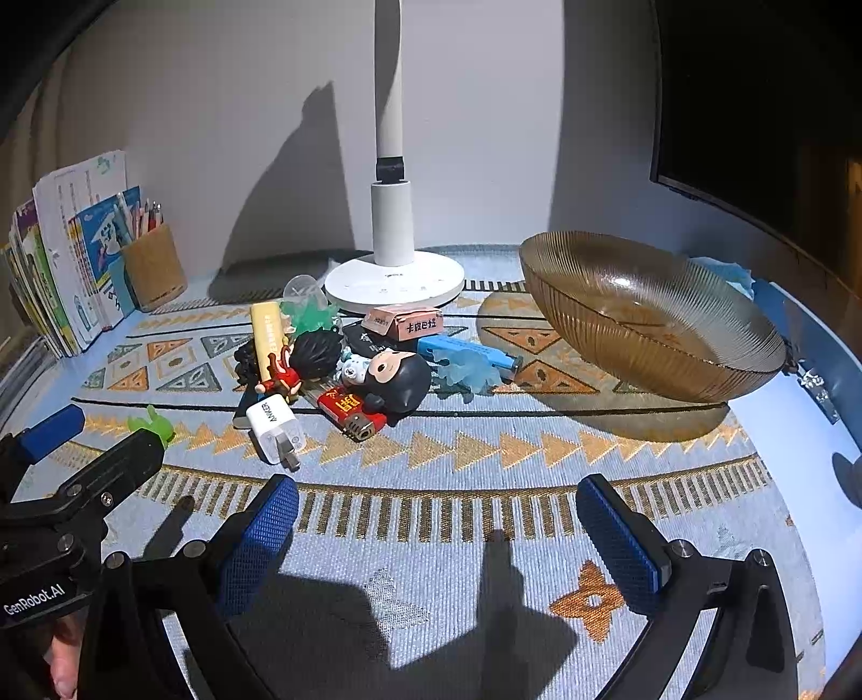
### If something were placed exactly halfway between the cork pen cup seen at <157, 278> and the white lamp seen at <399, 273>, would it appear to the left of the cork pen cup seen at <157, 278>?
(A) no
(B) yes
(A)

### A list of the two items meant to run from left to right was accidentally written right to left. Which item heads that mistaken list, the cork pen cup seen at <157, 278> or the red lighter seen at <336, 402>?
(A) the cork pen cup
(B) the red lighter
(B)

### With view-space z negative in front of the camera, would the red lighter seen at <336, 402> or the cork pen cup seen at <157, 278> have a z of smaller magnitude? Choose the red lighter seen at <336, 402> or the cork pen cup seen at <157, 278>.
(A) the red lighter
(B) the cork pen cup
(A)

